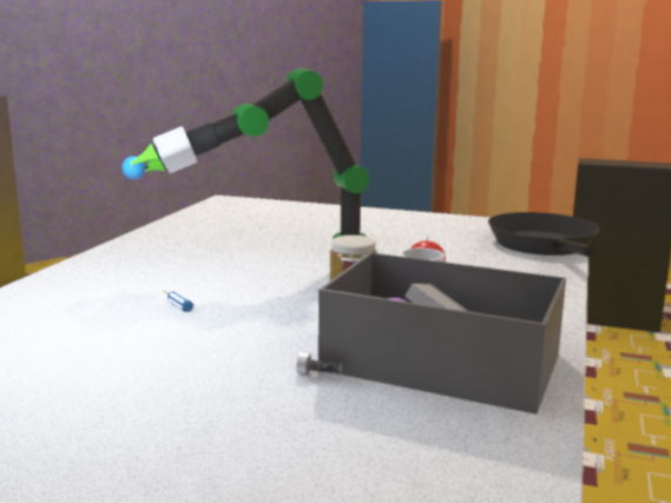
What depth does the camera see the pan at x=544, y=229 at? It's roughly 179.4 centimetres from the lens.
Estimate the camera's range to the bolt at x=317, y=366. Its depth is about 103.0 centimetres.
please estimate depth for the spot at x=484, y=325 I'd say 94.3 centimetres.
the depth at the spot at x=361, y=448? About 86.2 centimetres from the camera.
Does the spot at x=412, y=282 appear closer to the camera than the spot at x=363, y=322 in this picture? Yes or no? No
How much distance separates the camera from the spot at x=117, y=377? 102.5 centimetres, roughly.
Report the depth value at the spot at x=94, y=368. It's about 105.2 centimetres away.
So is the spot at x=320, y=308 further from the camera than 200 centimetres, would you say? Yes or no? No
